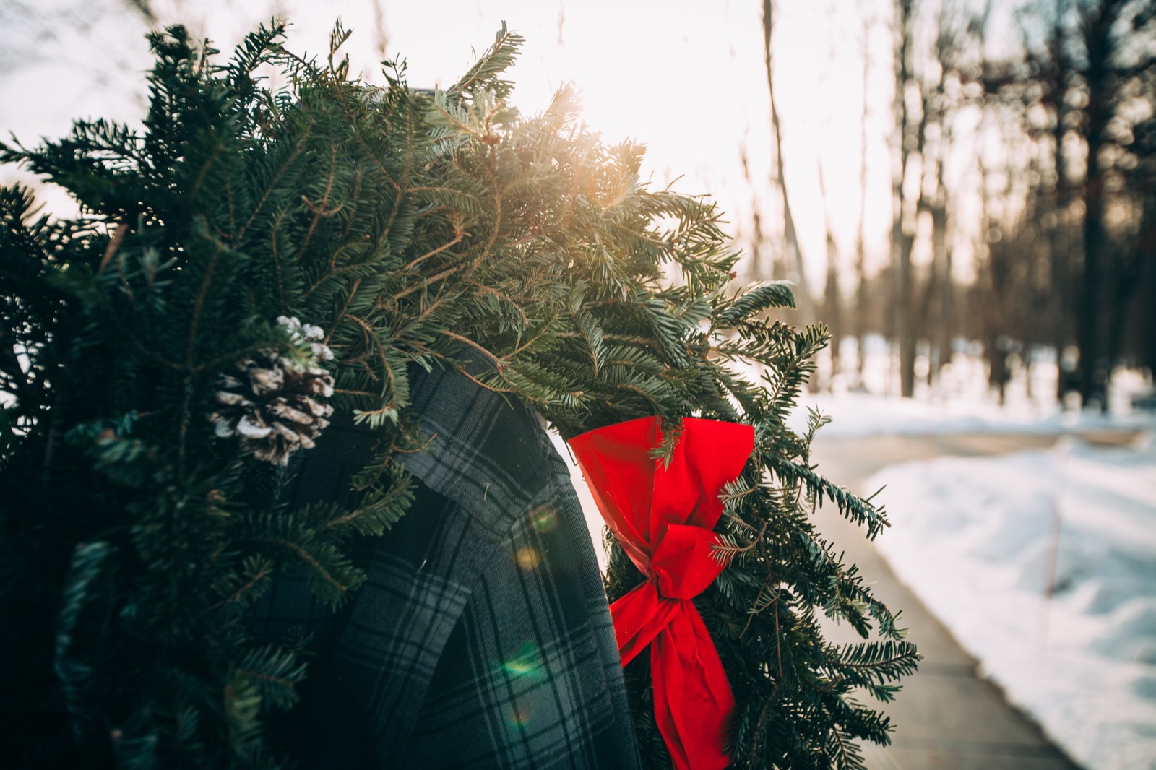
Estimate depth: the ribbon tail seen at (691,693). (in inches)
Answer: approximately 18.9 in
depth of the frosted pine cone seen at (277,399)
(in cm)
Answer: approximately 32.6 cm
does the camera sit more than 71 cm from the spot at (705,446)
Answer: no
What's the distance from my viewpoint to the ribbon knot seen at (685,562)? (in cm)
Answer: approximately 47.5 cm
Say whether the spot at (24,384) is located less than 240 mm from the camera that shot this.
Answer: no
